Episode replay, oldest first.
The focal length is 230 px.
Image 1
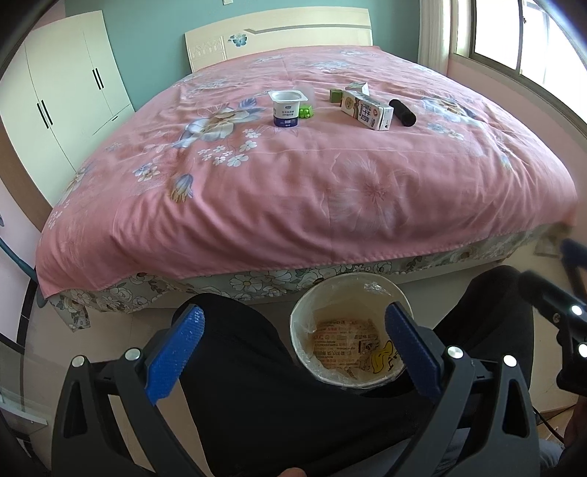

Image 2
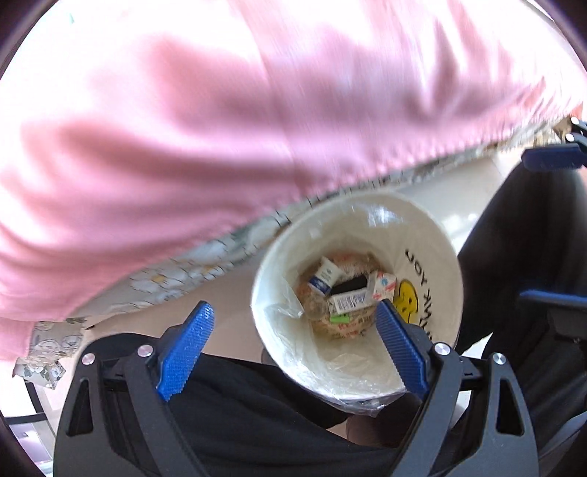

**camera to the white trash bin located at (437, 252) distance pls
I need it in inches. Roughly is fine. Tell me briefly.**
Roughly 10 in from the viewpoint.

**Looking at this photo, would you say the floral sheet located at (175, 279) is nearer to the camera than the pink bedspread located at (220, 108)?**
No.

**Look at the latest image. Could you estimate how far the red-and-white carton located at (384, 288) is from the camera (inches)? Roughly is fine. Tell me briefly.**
About 16 in from the camera.

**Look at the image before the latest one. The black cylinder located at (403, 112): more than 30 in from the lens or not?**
No.

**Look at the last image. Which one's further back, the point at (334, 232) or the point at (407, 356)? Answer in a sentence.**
That would be the point at (334, 232).

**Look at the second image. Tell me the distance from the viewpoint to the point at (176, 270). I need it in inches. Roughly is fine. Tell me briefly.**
Roughly 8 in.

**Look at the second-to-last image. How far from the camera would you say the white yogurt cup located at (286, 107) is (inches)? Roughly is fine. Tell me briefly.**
Maybe 14 in.

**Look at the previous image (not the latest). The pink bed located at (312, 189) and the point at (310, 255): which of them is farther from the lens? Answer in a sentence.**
That would be the point at (310, 255).

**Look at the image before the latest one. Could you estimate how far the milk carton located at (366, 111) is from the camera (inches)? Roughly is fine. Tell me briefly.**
Around 14 in.

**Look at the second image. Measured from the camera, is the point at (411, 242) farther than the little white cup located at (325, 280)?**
No.

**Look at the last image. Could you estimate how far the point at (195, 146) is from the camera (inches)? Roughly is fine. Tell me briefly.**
Estimated at 3 in.

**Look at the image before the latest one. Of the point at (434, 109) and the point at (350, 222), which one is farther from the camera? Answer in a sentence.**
That's the point at (434, 109).

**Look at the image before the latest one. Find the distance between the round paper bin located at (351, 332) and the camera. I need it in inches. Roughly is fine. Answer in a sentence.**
The round paper bin located at (351, 332) sits about 25 in away.

